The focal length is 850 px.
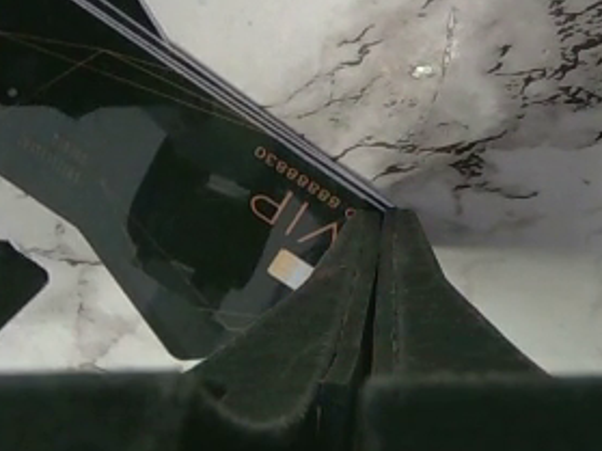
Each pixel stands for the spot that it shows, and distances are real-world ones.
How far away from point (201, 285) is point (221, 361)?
10.2 centimetres

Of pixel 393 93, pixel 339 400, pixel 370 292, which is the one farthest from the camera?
pixel 393 93

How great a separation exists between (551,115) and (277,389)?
0.223 feet

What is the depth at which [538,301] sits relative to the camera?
148mm

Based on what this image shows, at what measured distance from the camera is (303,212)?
15.9cm

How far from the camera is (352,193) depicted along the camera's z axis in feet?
0.495

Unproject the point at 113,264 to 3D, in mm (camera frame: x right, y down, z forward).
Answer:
(-41, 8, 199)

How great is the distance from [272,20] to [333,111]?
0.018 metres

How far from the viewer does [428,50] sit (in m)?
0.126

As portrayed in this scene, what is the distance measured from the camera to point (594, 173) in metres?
0.126

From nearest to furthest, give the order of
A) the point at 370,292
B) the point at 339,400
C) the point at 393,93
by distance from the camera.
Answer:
the point at 339,400
the point at 370,292
the point at 393,93

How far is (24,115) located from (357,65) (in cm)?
7.9

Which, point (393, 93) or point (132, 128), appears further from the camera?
point (132, 128)

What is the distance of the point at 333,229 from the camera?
0.518 feet

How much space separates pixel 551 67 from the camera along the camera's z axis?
0.118 m

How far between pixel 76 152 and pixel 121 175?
1.1 cm

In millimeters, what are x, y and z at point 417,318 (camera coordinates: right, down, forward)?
(13, 10, 95)

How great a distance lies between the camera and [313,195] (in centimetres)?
15.5

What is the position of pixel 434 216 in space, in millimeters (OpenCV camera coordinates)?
(23, -2, 147)

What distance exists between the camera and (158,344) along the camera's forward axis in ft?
0.700

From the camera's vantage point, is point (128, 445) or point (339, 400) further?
point (339, 400)

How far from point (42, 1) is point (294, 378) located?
4.15 inches

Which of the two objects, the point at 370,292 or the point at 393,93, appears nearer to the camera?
the point at 370,292
